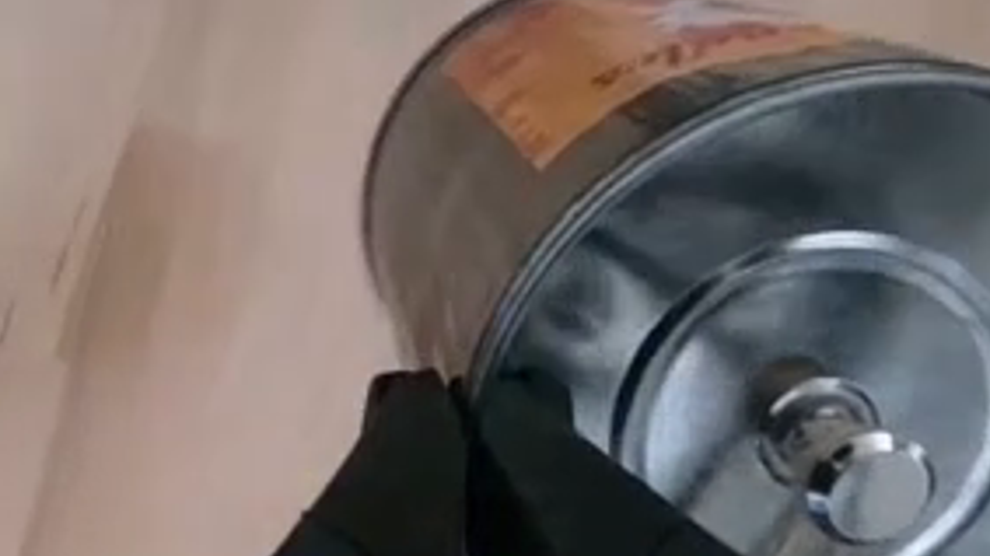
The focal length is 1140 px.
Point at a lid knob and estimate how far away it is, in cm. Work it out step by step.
Position in the image: (862, 473)
Edge pixels: (759, 376), (910, 527)
Size in the image = √((910 − 759)² + (527 − 376)²) = 214 px
True size ≈ 2.0 cm
Distance = focal length × true size ÷ size in the image = 1140 × 2.0 ÷ 214 = 10.7 cm
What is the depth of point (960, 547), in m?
0.121
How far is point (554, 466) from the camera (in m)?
0.084
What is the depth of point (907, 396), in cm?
11.4
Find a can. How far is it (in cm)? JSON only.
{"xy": [869, 288], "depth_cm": 11.0}
